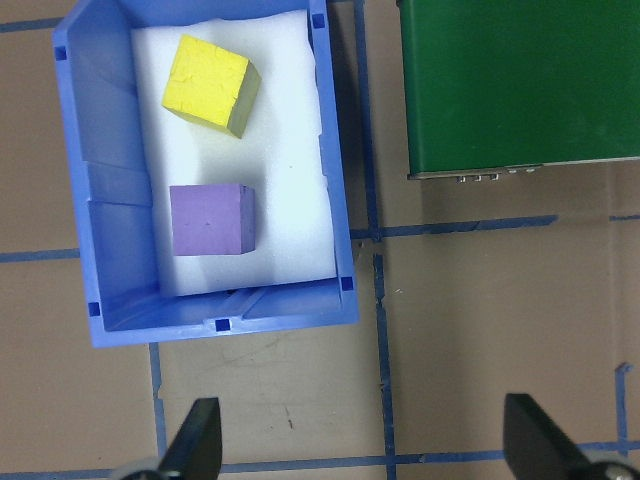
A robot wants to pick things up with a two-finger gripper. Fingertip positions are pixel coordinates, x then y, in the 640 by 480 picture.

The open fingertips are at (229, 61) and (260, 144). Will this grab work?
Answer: No

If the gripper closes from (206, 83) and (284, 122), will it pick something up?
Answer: No

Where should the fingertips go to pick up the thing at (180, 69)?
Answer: [[167, 71], [262, 109]]

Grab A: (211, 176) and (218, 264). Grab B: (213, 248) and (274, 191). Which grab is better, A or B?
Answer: A

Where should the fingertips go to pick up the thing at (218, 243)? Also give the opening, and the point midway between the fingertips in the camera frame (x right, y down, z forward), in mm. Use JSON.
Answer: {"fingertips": [[170, 220], [262, 220]], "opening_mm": 82, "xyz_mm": [-95, -18, 410]}

